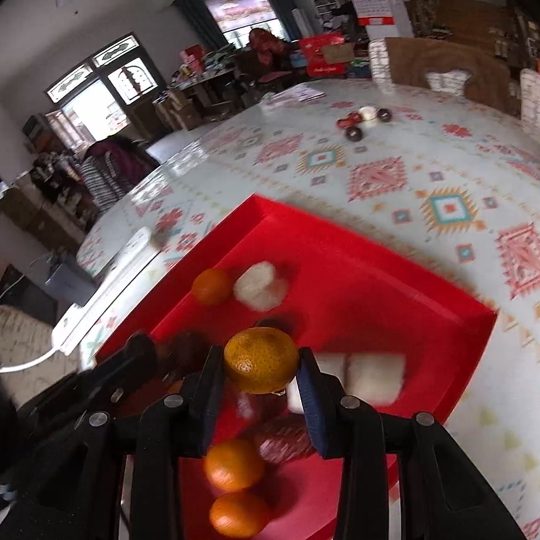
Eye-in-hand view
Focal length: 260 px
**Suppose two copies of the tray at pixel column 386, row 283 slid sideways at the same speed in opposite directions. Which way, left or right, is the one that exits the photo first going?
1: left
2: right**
2

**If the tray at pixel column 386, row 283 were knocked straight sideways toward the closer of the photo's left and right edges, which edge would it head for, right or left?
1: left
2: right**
2

